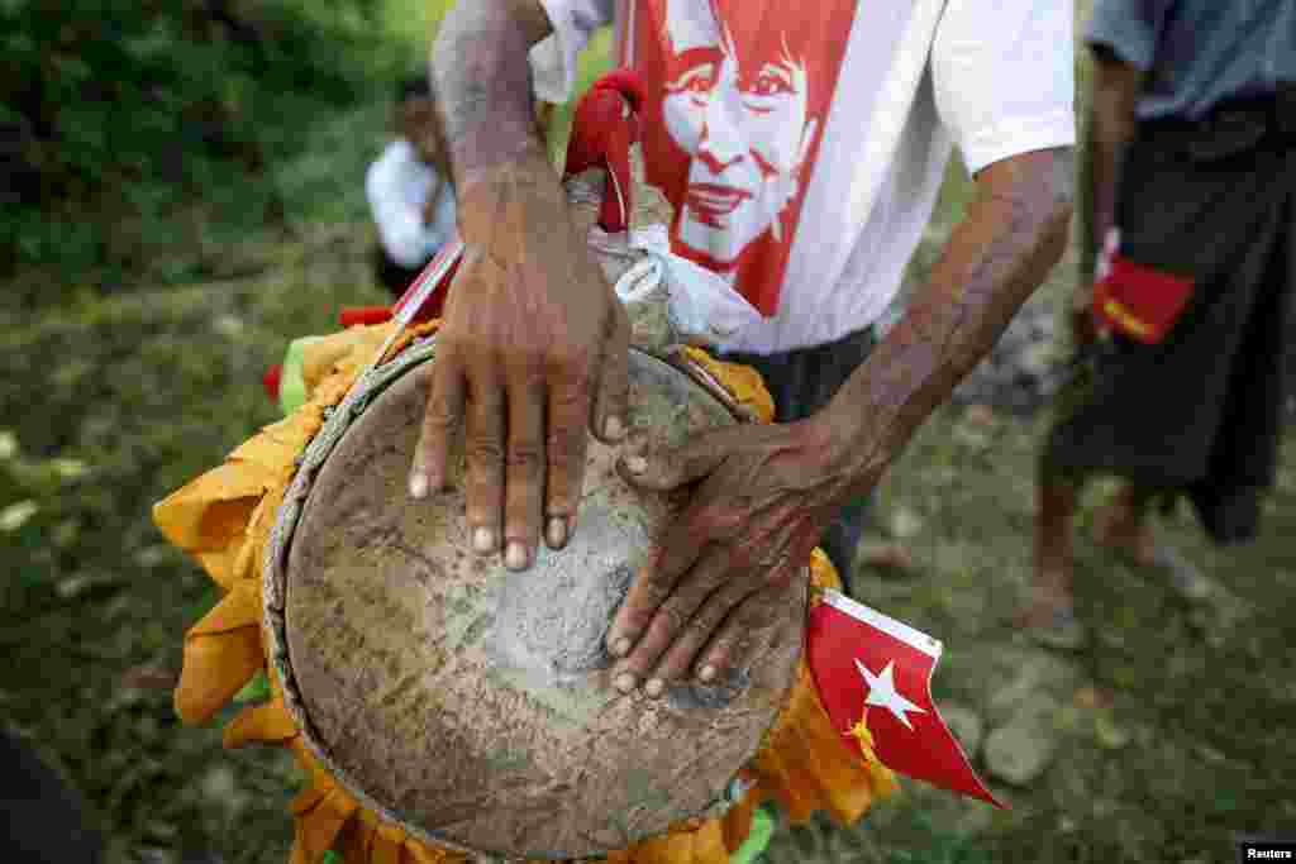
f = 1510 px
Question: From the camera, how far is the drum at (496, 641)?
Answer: Approximately 28 in.

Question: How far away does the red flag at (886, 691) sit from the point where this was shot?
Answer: Approximately 28 in.

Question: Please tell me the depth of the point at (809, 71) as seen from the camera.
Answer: Approximately 30 in.

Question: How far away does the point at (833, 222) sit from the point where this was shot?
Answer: Approximately 32 in.

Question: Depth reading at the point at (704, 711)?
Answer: Approximately 29 in.

